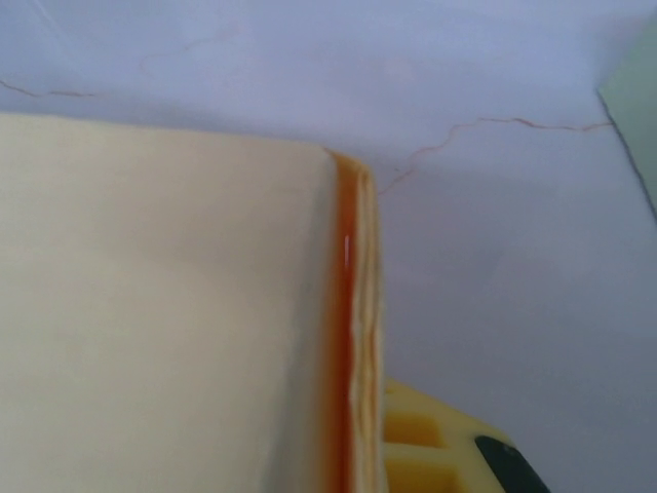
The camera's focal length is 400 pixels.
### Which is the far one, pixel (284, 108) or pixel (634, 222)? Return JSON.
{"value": "pixel (284, 108)"}

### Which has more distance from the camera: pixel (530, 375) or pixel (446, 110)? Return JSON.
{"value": "pixel (446, 110)"}

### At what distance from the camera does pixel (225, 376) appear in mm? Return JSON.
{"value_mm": 134}

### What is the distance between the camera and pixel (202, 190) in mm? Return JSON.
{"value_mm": 157}

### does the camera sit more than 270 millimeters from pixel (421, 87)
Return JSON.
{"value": false}

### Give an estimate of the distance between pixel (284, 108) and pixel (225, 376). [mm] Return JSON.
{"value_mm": 111}

